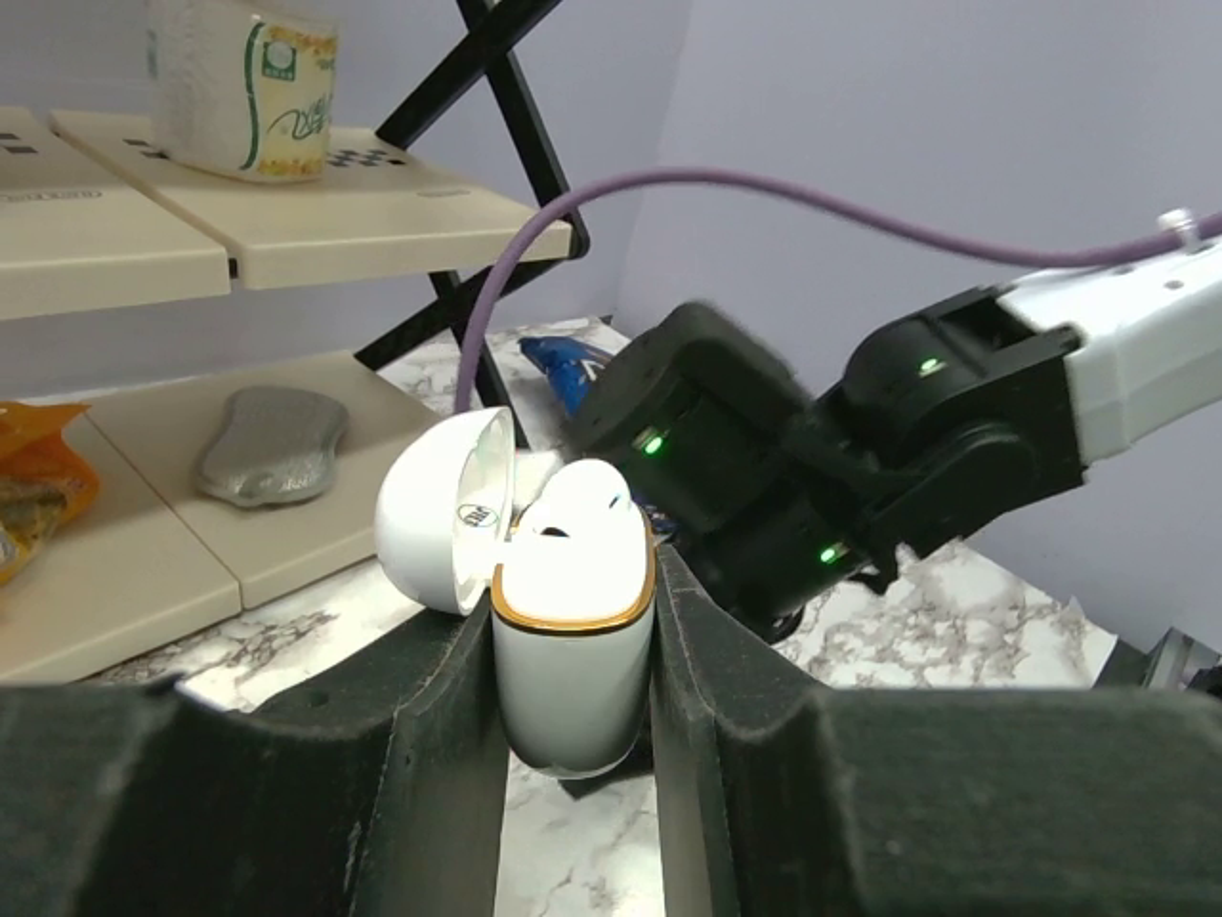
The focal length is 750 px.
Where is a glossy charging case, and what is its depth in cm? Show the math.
Location: (569, 574)
Edges: (433, 429), (642, 716)
Size in pixels = √((642 − 433)² + (716 − 429)²) = 355 px
Physical size ≈ 5.0 cm
Distance from the camera = focal length × physical size ÷ size in pixels = 750 × 5.0 ÷ 355 = 10.6 cm
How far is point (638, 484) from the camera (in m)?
0.262
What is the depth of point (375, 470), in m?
0.570
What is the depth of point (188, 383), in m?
0.615
